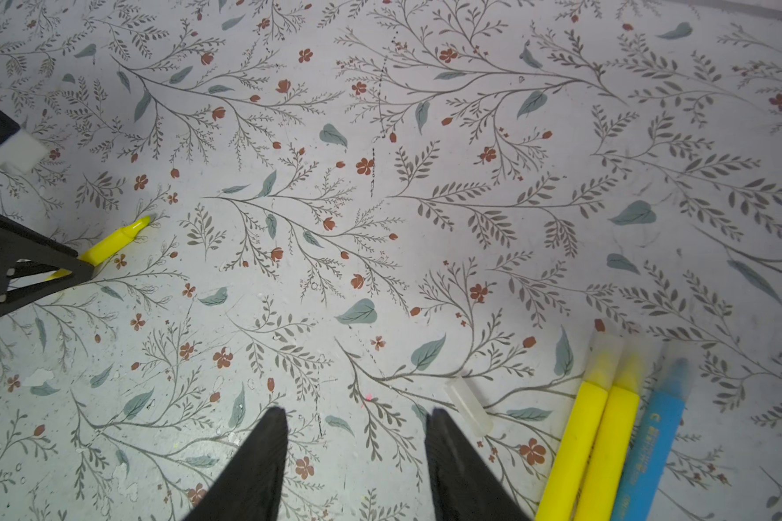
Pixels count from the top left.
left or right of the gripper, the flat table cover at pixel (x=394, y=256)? Right
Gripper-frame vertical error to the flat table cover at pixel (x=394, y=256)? Down by 2.3 cm
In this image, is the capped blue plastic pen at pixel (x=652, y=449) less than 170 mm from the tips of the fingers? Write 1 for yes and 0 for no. 0
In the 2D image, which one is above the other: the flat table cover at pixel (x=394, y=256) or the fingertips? The flat table cover at pixel (x=394, y=256)
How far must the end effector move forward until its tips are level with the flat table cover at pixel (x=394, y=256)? Roughly 16.4 cm
